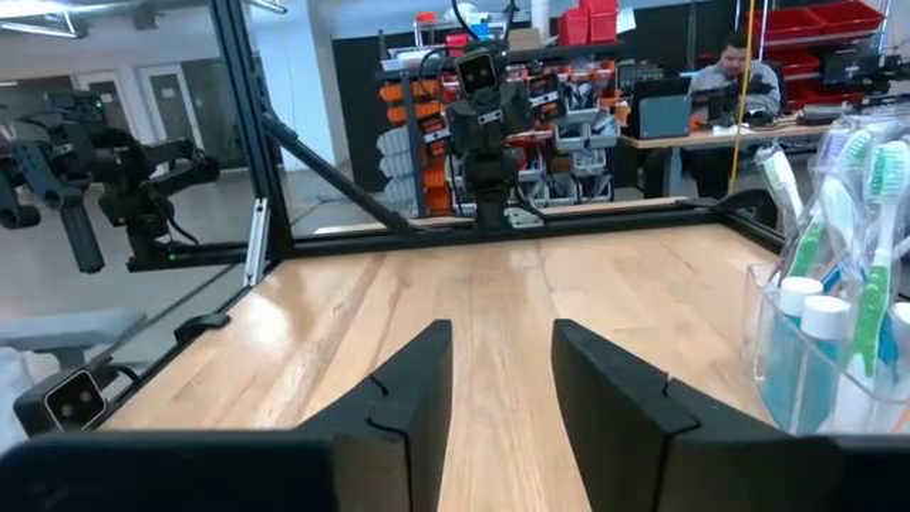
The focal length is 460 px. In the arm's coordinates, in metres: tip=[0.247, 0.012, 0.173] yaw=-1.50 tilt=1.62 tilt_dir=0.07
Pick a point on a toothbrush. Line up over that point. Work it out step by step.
Toothbrush: at (868, 354)
Spot straight below the gripper: below the image
Gap right in the image ≈ 0.207 m
Gap up in the image ≈ 0.127 m
Image right, in the arm's axes = (cos(yaw), sin(yaw)) = (cos(-1.50), sin(-1.50)) = (0.071, -0.997)
Image up, in the arm's axes = (-sin(yaw), cos(yaw)) = (0.997, 0.071)
Move = gap right * image right + gap up * image up = 0.207 * (0.071, -0.997) + 0.127 * (0.997, 0.071) = (0.141, -0.197) m
Goal = tip + move = (0.247, 0.012) + (0.141, -0.197) = (0.388, -0.185) m
Distance to move = sqrt(0.141^2 + (-0.197)^2) = 0.242 m
Lined up before the move (within 0.02 m)? 0.242 >= 0.02, so no
